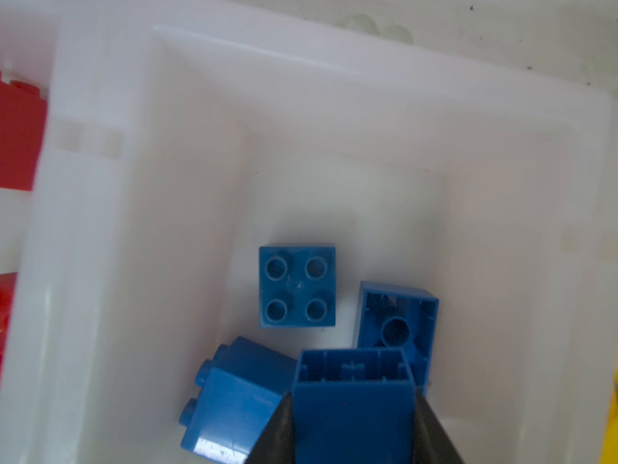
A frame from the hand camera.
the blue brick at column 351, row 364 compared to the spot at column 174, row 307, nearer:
the blue brick at column 351, row 364
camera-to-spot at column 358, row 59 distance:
0.08 m
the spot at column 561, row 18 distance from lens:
0.15 m
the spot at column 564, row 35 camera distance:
0.15 m
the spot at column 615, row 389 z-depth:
0.13 m
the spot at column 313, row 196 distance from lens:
0.16 m
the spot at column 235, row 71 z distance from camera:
0.10 m
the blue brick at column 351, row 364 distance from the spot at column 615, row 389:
0.15 m
